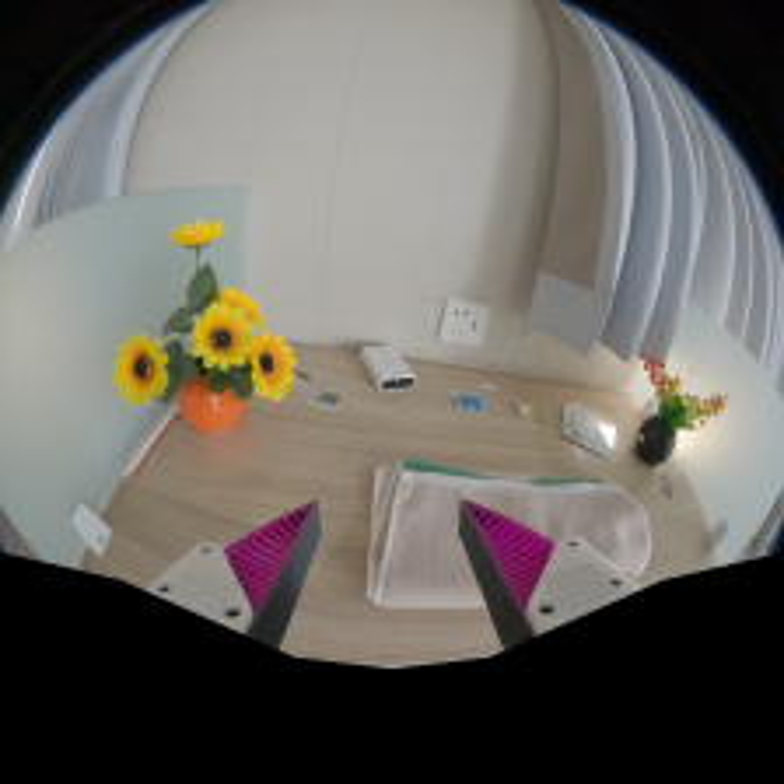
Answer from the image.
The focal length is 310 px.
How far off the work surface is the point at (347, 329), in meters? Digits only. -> 0.045
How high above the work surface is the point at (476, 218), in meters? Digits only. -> 0.301
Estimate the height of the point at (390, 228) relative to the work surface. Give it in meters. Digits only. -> 0.253
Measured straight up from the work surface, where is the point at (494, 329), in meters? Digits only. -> 0.095
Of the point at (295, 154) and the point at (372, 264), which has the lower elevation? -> point at (372, 264)
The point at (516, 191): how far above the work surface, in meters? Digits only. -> 0.376
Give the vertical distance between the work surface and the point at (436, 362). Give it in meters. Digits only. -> 0.000
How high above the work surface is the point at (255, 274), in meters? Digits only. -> 0.144
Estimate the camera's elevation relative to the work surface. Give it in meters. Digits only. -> 0.294
